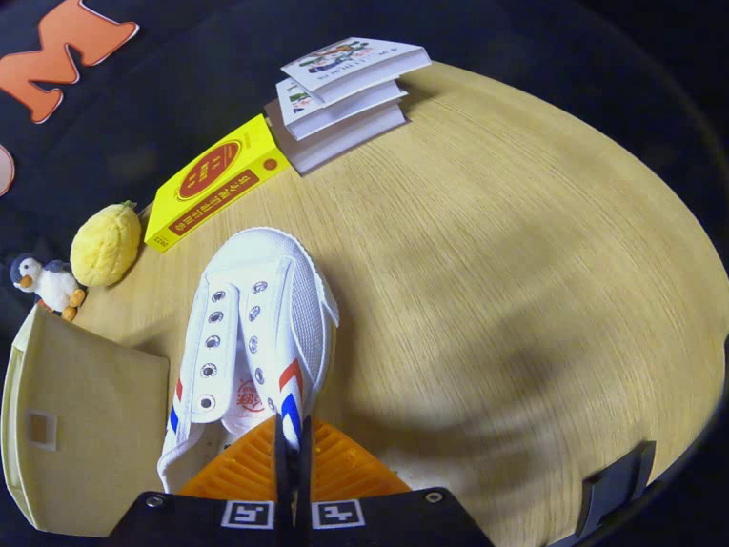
* **real distance the yellow plush near x=106, y=244 to the yellow book near x=215, y=186 (cm):** 24.7
* **the small penguin toy near x=49, y=284 z distance from camera (cm):** 44.3
* **closest between the yellow book near x=215, y=186 and the storage box near x=82, y=432:** storage box
* **less depth (the wooden table near x=530, y=270 vs the yellow plush near x=106, y=244):** wooden table
* **nearest to cam (the surface at x=200, y=152|the surface at x=278, y=366):** surface at x=278, y=366
* **sensor-to-surface at x=158, y=105 distance (cm):** 47.3
* **the surface at x=196, y=257 z distance from camera (cm):** 37.3
* **distance to the surface at x=97, y=226 minus distance to the surface at x=475, y=426 (cm):** 22.5
